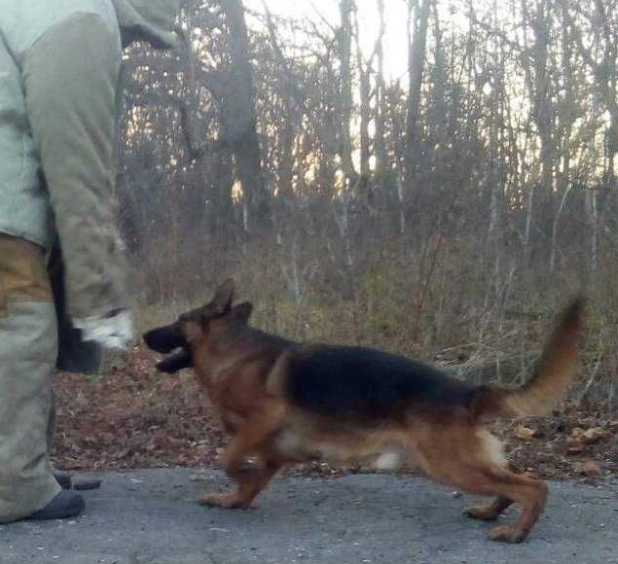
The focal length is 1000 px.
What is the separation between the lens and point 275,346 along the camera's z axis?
5.34 metres

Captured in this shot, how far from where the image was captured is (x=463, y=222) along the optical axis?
8672 mm

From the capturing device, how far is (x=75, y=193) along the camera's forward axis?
438cm

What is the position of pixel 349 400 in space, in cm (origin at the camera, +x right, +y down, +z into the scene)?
(20, 57, 486)

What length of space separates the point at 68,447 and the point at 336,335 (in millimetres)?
2673

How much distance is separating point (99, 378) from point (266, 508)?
4.28 m

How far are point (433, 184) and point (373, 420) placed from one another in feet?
15.6

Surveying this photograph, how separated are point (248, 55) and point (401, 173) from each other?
575 cm

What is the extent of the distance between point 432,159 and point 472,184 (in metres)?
0.63

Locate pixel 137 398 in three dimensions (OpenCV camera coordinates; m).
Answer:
(-1.35, 0.91, 7.92)

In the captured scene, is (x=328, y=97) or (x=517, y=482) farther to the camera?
(x=328, y=97)

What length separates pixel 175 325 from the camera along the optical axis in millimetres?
5591

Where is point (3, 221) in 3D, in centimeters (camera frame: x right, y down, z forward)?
(-133, -27, 440)

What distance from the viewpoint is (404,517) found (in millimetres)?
4823

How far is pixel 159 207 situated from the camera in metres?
14.2

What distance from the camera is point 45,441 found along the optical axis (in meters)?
4.67

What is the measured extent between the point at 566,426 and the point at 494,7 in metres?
5.37

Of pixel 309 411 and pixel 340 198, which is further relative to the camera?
pixel 340 198

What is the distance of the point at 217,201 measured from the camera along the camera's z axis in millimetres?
13627

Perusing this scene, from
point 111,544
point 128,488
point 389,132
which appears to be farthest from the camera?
point 389,132

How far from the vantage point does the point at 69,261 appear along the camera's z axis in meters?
4.42

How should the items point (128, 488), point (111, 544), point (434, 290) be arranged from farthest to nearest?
point (434, 290), point (128, 488), point (111, 544)

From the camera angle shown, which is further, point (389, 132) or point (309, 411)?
point (389, 132)
